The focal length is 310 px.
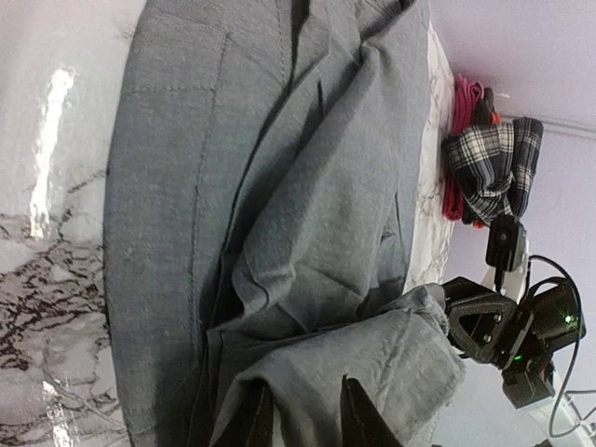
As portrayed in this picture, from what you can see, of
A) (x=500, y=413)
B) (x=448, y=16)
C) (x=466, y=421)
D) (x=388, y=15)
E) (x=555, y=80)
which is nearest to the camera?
(x=388, y=15)

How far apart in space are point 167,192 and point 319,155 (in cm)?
6.4

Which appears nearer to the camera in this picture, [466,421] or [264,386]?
[264,386]

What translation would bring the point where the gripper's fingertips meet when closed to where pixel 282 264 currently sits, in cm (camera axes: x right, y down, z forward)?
(-0.9, -4.0, 2.8)

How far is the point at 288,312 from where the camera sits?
0.443 ft

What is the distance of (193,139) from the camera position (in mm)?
107

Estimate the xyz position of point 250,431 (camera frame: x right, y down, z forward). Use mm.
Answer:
(-13, 49, 64)

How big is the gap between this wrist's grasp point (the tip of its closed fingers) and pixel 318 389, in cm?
0.4

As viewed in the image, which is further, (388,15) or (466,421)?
(466,421)

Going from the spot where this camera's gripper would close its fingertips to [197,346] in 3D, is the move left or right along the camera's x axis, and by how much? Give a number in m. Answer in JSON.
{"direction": "left", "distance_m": 0.046}

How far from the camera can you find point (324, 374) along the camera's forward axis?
0.325 ft

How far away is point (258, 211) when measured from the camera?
0.431 feet

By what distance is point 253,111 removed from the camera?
0.410 ft

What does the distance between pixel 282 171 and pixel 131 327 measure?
8.9 centimetres

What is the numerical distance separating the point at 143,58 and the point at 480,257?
2.419ft

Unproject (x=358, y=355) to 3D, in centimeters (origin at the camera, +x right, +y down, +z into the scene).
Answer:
(2.1, 4.9, 11.4)

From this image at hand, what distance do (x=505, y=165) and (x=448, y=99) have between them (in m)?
0.136

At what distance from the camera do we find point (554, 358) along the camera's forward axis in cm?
52.4

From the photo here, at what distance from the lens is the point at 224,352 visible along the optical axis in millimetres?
118

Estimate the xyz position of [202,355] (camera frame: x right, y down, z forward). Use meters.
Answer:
(-0.043, 0.053, 0.122)

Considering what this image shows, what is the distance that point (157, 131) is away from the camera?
0.095 metres

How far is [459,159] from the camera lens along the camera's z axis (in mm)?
383

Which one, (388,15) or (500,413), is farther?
(500,413)

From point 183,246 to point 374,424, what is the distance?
88mm

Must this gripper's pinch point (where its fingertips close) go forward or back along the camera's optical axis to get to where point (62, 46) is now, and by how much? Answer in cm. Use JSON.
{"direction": "back", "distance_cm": 3.2}

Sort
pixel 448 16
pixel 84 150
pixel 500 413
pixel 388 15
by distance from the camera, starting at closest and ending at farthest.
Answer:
pixel 84 150 → pixel 388 15 → pixel 448 16 → pixel 500 413

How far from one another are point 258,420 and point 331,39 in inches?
6.37
